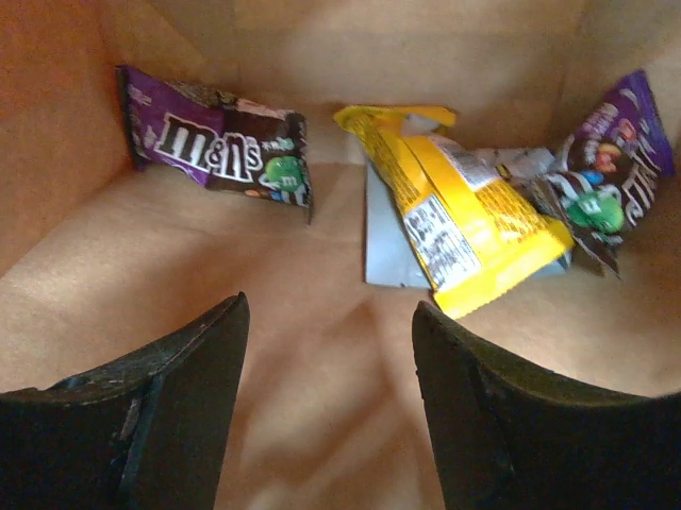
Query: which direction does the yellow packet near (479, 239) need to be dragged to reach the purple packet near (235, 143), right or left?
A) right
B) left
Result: B
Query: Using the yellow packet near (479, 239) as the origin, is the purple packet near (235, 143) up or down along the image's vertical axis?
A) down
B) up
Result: B
